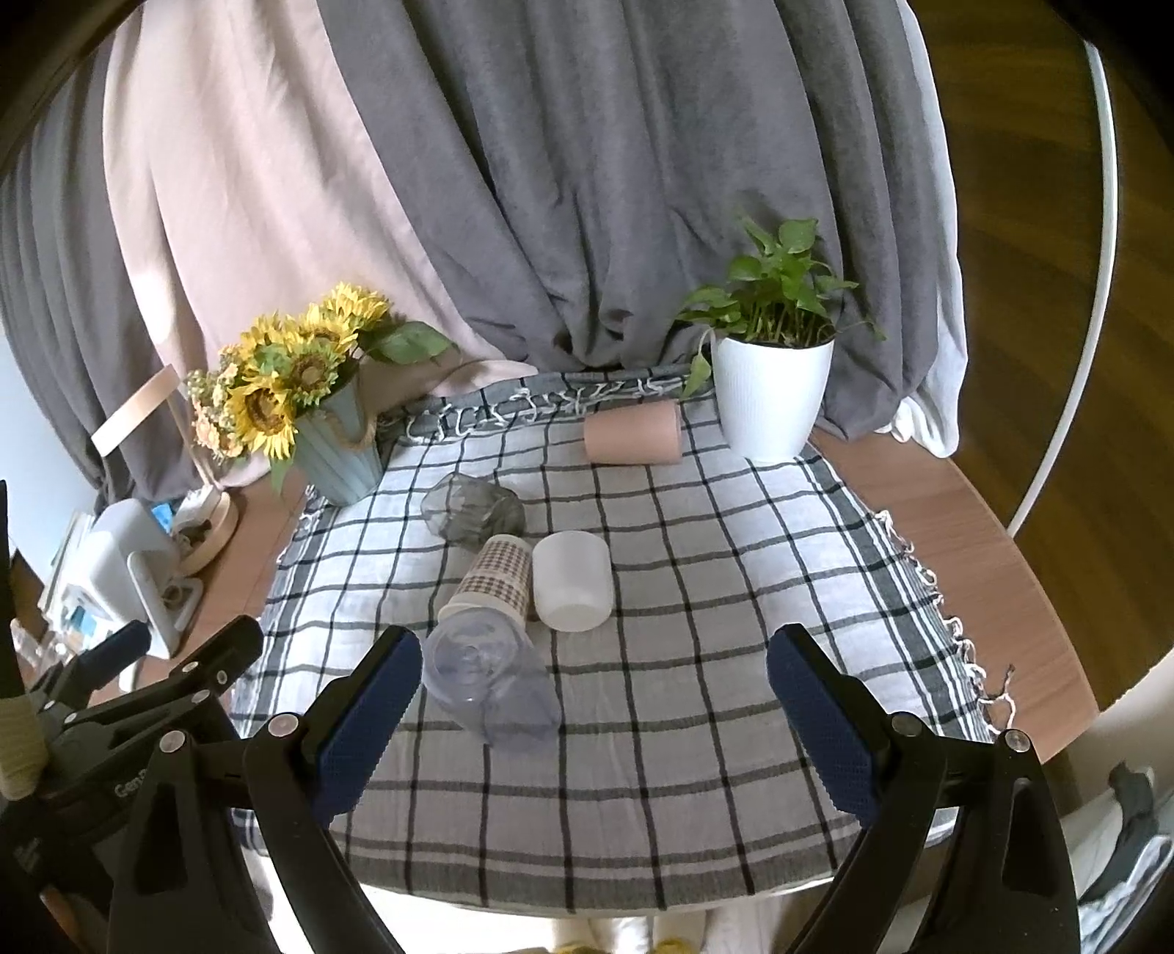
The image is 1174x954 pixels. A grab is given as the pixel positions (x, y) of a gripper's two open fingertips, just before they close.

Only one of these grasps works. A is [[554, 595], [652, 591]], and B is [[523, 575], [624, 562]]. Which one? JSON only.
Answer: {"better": "B", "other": "finger_hits_object"}

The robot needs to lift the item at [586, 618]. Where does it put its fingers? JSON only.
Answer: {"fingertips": [[524, 591], [624, 580]]}

